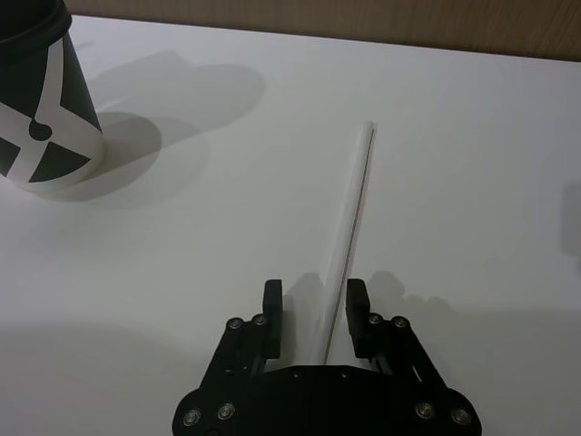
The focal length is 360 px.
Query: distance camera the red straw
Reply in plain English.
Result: I don't see a red straw.
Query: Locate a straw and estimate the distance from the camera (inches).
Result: (354, 210), 9.0 inches
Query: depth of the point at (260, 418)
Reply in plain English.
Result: Estimated at 3.9 inches.
